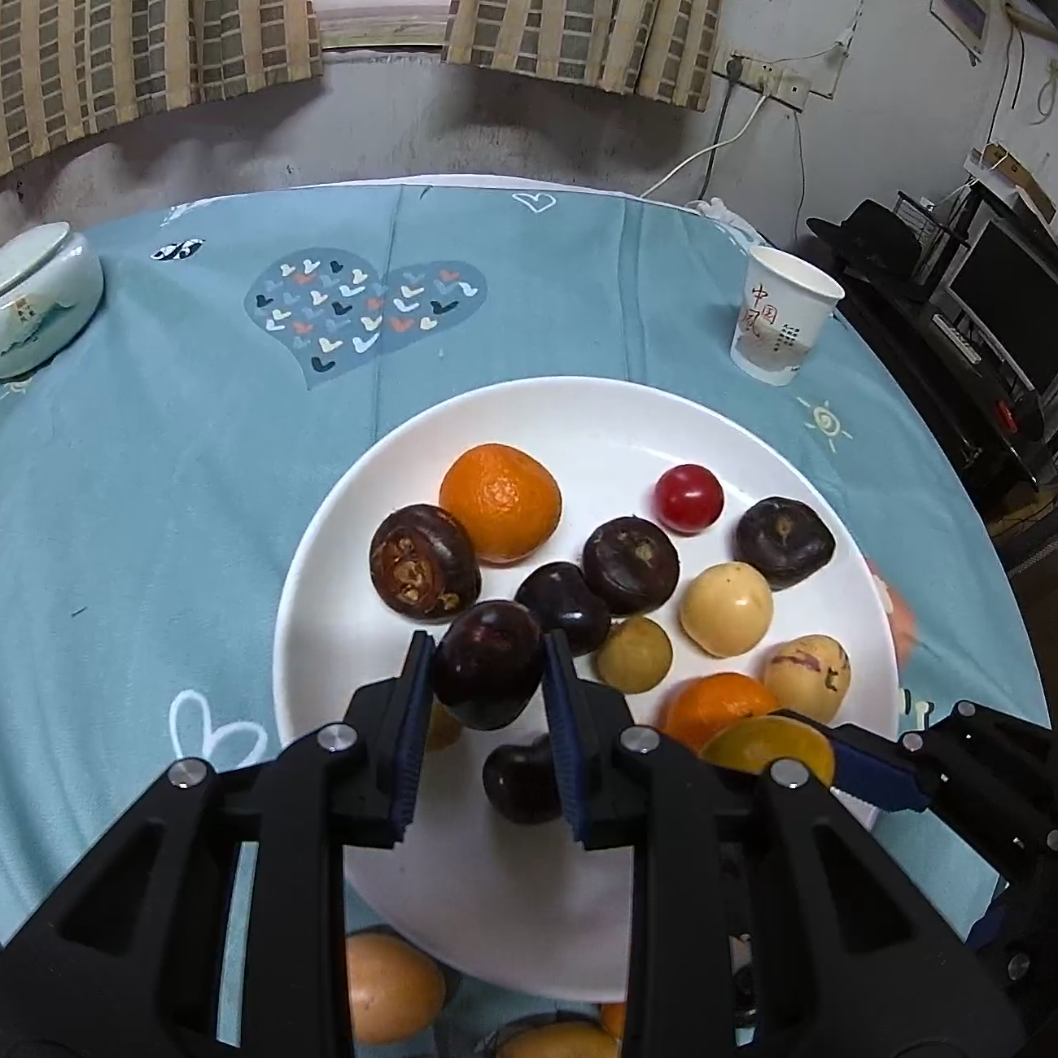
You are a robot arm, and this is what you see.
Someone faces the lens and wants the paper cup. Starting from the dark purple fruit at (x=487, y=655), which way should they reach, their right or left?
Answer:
left
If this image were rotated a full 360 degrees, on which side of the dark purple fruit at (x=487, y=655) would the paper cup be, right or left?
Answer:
right
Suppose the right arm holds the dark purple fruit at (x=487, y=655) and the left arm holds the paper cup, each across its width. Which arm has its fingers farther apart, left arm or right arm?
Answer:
left arm
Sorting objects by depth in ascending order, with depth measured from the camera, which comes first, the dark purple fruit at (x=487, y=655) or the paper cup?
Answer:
the dark purple fruit
